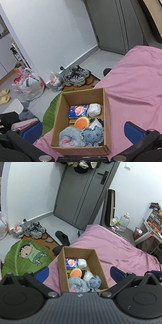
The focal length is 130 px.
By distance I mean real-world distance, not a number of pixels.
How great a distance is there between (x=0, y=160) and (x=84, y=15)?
1.687 meters

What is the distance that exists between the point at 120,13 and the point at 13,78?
1.963m

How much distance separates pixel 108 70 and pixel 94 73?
20.5cm

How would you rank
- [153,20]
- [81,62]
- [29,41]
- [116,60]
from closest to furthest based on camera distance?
[153,20] → [29,41] → [116,60] → [81,62]

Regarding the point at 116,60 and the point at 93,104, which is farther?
the point at 116,60

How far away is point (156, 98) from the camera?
404 millimetres

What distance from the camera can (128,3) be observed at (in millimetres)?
1023

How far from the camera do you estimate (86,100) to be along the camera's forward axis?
462 millimetres

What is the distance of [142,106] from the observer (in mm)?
408

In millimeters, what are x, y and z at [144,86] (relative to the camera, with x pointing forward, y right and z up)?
(464, 255, -20)

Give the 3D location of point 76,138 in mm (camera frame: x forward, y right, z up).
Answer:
(339, -12, -166)

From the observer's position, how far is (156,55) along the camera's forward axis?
56.2 cm

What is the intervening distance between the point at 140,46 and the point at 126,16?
2.234 ft

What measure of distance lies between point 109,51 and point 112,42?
16.8 cm

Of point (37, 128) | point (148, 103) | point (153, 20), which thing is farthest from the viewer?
point (153, 20)

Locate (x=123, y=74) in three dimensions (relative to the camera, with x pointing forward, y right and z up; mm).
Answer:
(555, 192, 30)

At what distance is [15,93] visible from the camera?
5.433ft

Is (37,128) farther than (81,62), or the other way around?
(81,62)

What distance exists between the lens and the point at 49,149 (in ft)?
1.299

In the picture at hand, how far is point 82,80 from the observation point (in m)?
1.291

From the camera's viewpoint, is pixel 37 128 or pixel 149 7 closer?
pixel 37 128

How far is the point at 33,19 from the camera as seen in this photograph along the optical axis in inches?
43.91

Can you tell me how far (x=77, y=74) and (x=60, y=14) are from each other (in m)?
0.715
